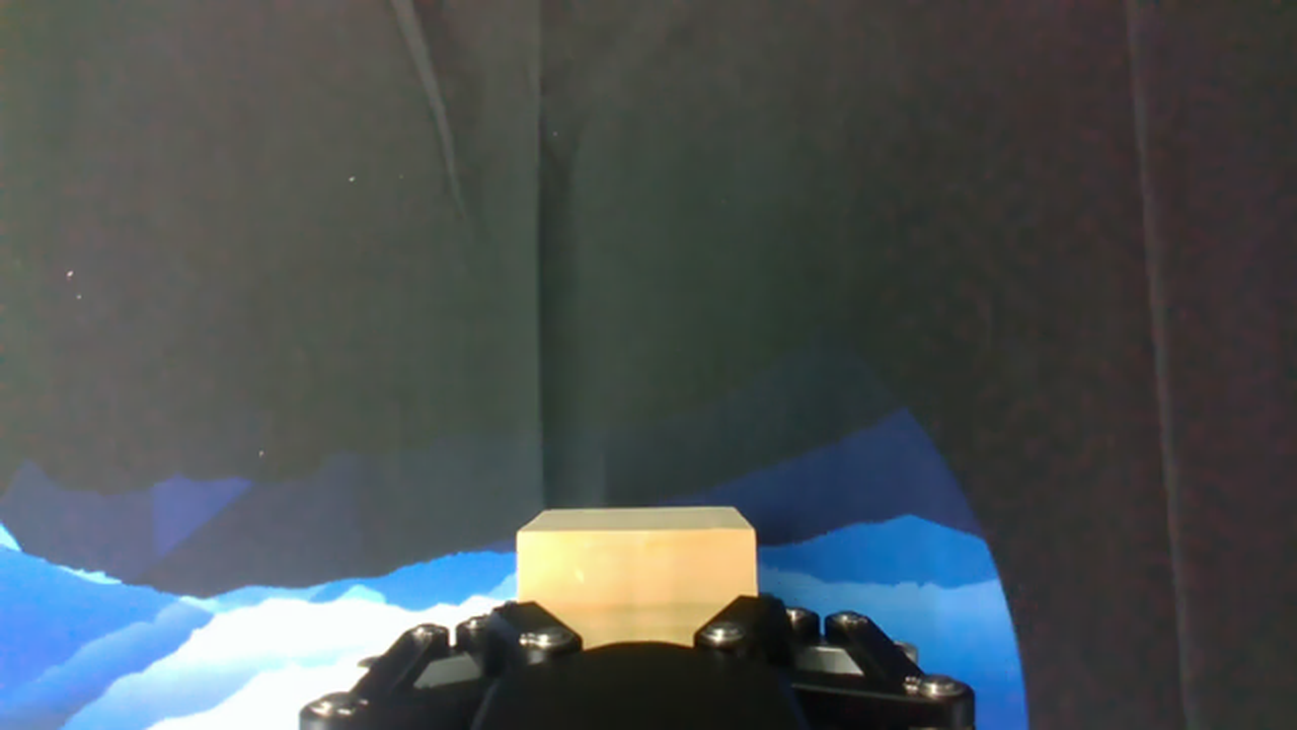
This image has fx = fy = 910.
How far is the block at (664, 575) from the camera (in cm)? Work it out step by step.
True span ≈ 4.2 cm
Opposite edges: (517, 578), (754, 574)
Span in the image = √((754 - 517)² + (578 - 574)²) = 237 px
Depth = focal length · true span / span in the image = 910 · 4.2 / 237 = 16.1 cm
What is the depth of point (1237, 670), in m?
0.301
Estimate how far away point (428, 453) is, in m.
0.313
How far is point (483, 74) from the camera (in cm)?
32.7
